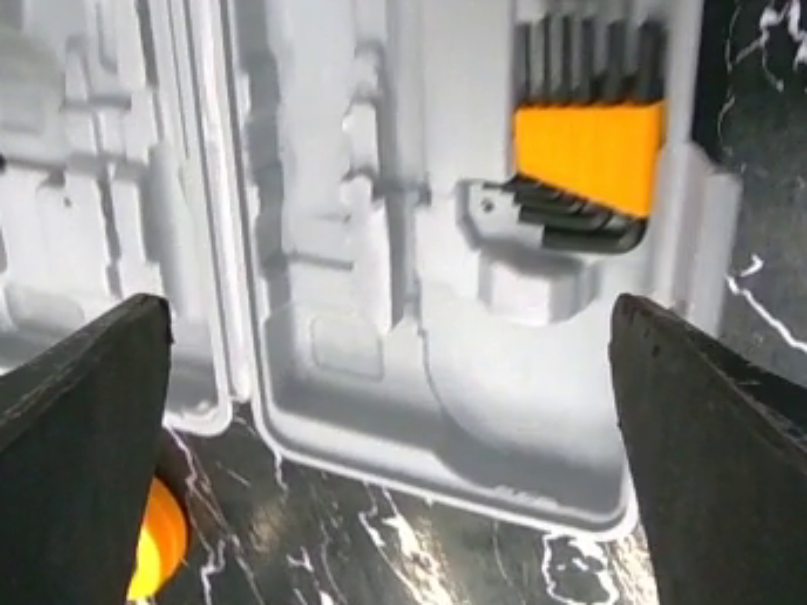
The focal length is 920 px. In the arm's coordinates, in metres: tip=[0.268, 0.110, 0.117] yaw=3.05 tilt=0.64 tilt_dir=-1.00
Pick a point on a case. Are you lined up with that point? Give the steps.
Case: at (231, 38)
Where the gripper would land, going straight down: (554, 157)
Error right in the image ≈ -0.095 m
Error up in the image ≈ 0.021 m
Image right, in the arm's axes = (cos(yaw), sin(yaw)) = (cos(3.05), sin(3.05)) = (-0.996, 0.091)
Image up, in the arm's axes = (-sin(yaw), cos(yaw)) = (-0.091, -0.996)
Move = error right × image right + error up × image up = -0.095 × (-0.996, 0.091) + 0.021 × (-0.091, -0.996) = (0.093, -0.030) m
Goal = tip + move = (0.268, 0.110) + (0.093, -0.030) = (0.361, 0.080) m
Length of the move = √(0.093² + (-0.030)²) = 0.098 m
Lined up (within 0.02 m)? 0.098 ≥ 0.02, so no
